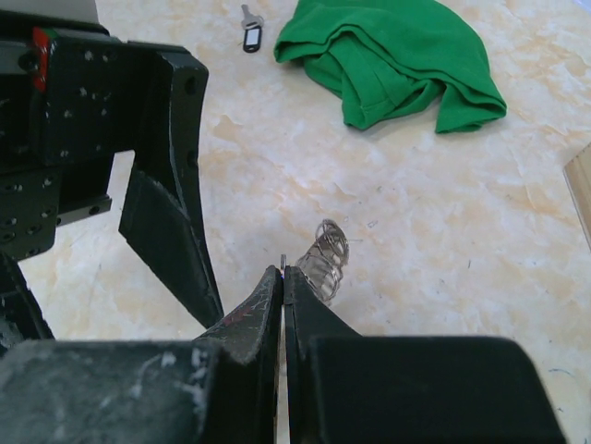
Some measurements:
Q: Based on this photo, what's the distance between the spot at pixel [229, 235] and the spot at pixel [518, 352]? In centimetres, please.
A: I get 31.9 centimeters.
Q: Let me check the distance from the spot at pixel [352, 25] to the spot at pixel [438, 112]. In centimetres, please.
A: Estimated: 12.8 centimeters.
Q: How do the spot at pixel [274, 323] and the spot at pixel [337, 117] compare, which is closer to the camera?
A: Should be the spot at pixel [274, 323].
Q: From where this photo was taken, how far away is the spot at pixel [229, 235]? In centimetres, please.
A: 34.2 centimeters.
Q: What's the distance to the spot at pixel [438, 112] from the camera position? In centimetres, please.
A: Roughly 38.7 centimeters.
